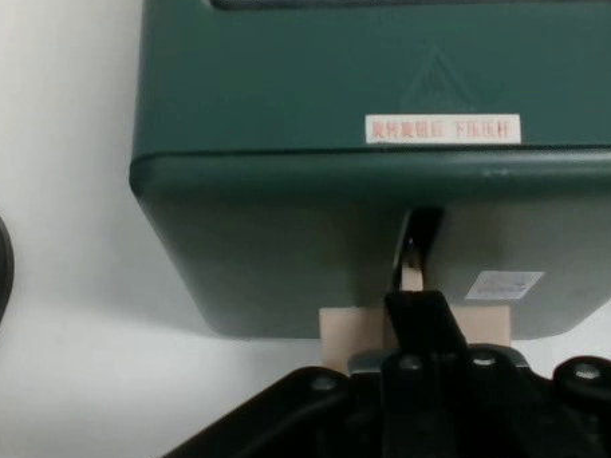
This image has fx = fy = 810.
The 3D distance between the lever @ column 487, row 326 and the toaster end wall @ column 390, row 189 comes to 66 millimetres.
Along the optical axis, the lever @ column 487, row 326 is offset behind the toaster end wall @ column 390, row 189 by 48 millimetres.
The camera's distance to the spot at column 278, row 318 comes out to 269 millimetres.
